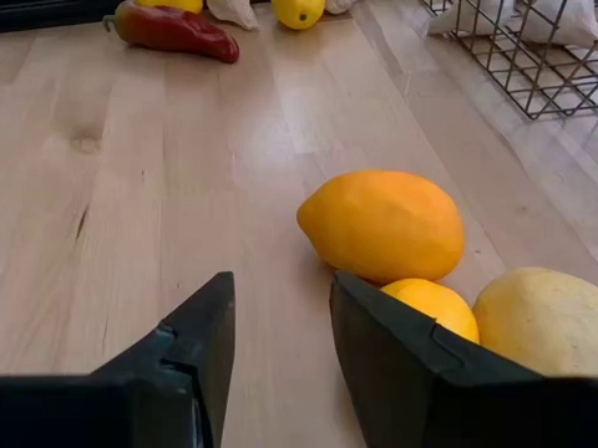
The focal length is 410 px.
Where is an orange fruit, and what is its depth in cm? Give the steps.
Location: (381, 224)
Opposite edges: (299, 226), (462, 226)
Span in pixels = 462 - 299 = 163 px
True span ≈ 7.6 cm
Distance = focal length × true span / span in pixels = 410 × 7.6 / 163 = 19.1 cm
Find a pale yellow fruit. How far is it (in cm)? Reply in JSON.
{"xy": [553, 316], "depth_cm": 14.7}
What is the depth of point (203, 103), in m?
0.33
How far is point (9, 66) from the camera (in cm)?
39.0
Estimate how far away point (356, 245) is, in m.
0.19
